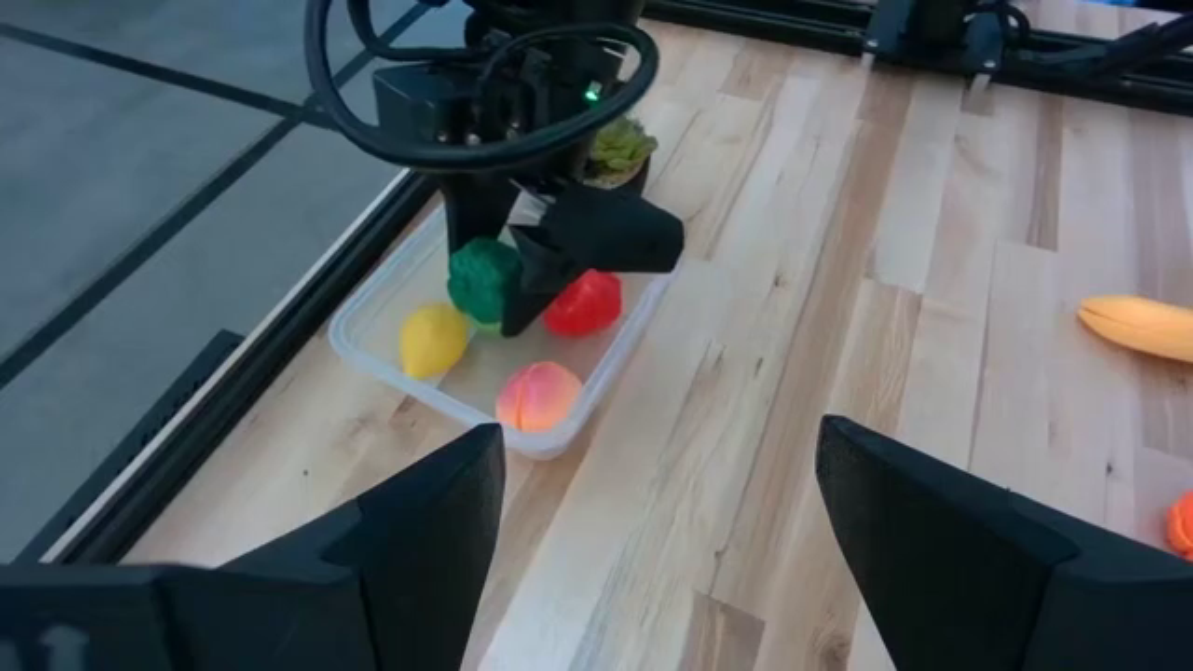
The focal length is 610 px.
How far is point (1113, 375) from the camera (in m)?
0.398
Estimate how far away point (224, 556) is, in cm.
35.5
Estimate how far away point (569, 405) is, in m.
0.355
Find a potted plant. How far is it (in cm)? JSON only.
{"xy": [623, 142], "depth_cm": 43.6}
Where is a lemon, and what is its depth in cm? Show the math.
Pixel: (433, 338)
Opposite edges: (433, 304), (433, 375)
Size in pixels = 375 - 304 = 71 px
Real size ~ 4.7 cm
Depth = focal length * real size / size in pixels = 610 * 4.7 / 71 = 40.4 cm
